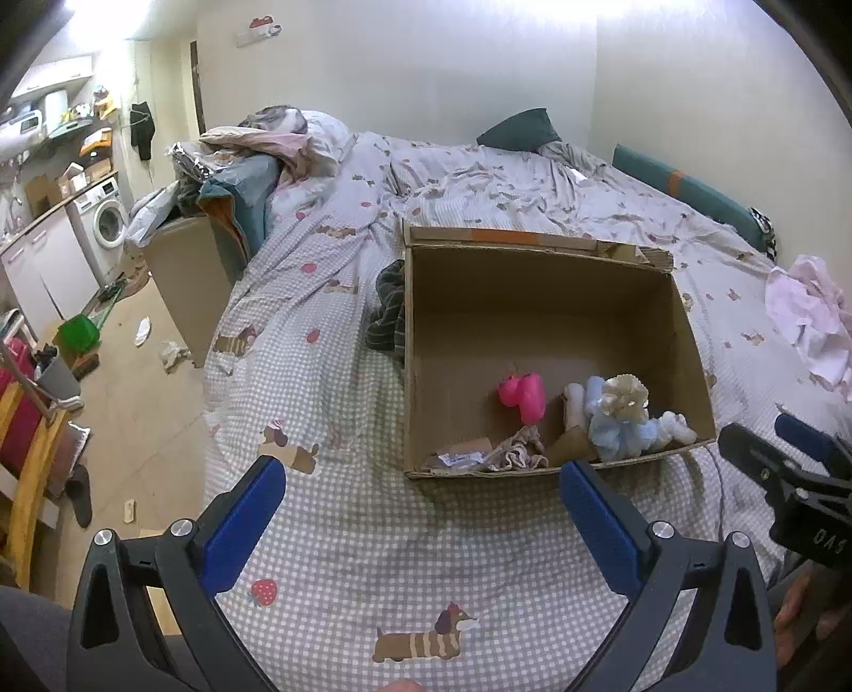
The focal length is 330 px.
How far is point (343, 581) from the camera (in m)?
0.21
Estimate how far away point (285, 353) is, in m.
0.38
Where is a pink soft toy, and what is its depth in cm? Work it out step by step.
Position in the image: (525, 393)
Endpoints: (519, 377), (526, 425)
Size in pixels = √((526 - 519)² + (425 - 377)²) = 49 px
Real size ≈ 4.5 cm
Distance from the camera = focal length · real size / size in pixels = 330 · 4.5 / 49 = 30.3 cm
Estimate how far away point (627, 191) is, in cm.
102.5
